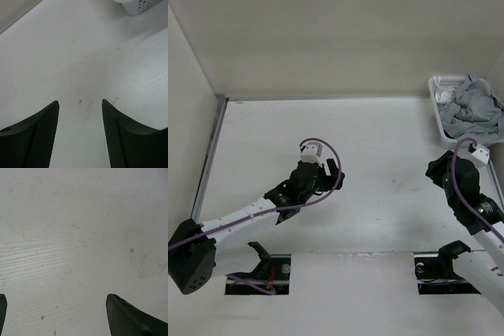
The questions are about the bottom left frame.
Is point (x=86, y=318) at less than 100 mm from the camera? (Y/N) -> N
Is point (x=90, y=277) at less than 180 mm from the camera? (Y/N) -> N
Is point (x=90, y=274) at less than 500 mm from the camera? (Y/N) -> Y
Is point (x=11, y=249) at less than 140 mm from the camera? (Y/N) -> N
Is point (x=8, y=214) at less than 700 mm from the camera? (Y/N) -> Y
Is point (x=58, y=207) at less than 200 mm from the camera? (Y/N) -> N
